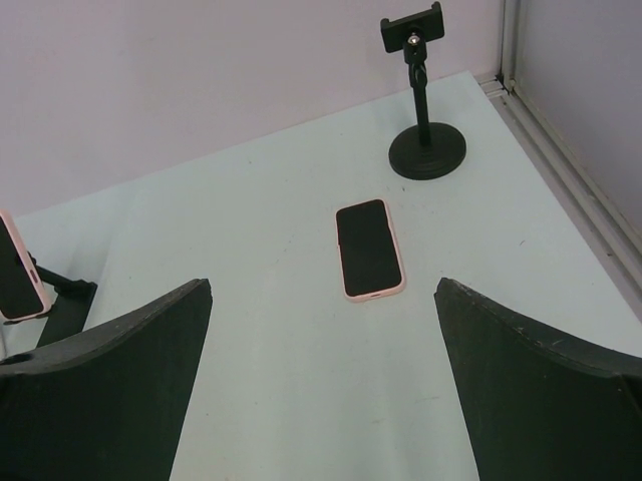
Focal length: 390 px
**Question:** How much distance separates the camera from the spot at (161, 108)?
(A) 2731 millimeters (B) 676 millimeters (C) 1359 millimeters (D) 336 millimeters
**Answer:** (B)

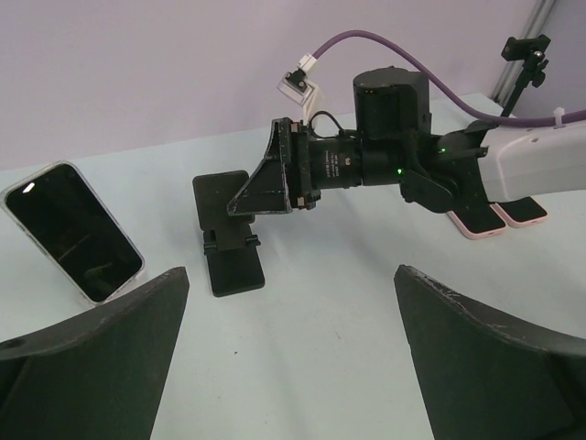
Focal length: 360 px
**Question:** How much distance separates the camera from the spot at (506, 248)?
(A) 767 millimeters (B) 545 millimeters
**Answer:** (B)

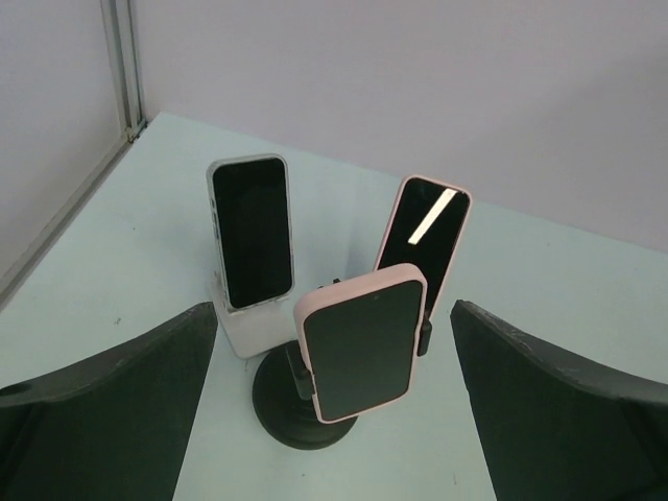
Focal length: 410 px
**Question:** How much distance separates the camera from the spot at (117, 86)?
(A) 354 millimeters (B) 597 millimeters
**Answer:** (B)

